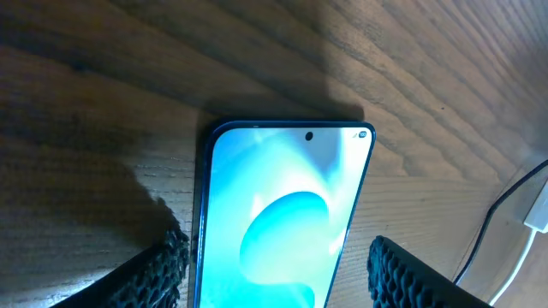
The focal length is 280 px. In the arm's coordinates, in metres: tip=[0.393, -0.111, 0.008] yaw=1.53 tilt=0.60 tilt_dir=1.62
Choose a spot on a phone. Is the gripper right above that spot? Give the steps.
Phone: pixel (282, 213)
Spot straight below the gripper: (256, 234)
Offset right in the picture ≈ 0.011 m
Offset up in the picture ≈ 0.004 m
Picture right, in the arm's axes = (cos(yaw), sin(yaw)) = (cos(1.53), sin(1.53)) = (0.041, 0.999)
Picture up, in the arm's axes = (-sin(yaw), cos(yaw)) = (-0.999, 0.041)
Move = offset right * picture right + offset up * picture up = 0.011 * (0.041, 0.999) + 0.004 * (-0.999, 0.041) = (-0.004, 0.011) m
Target = tip + move = (0.393, -0.111) + (-0.004, 0.011) = (0.389, -0.100) m
Length of the move = sqrt((-0.004)^2 + 0.011^2) = 0.012 m
Lined up (within 0.02 m)? 0.012 < 0.02, so yes
